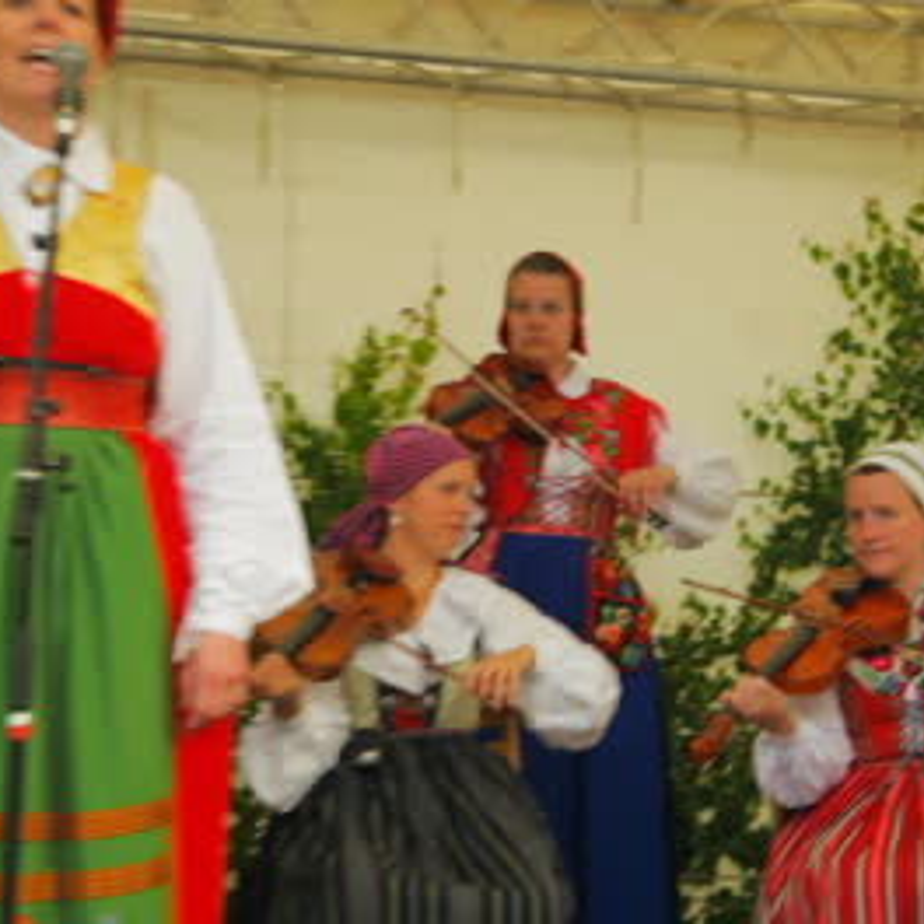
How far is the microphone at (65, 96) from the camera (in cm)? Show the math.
Edge pixels: (45, 47), (72, 138)
True span across the view ≈ 10.4 cm
Span in the image = √((72 - 45)² + (138 - 47)²) = 95 px
Focal length ≈ 1750 px
Depth = focal length · true span / span in the image = 1750 · 10.4 / 95 = 191.6 cm
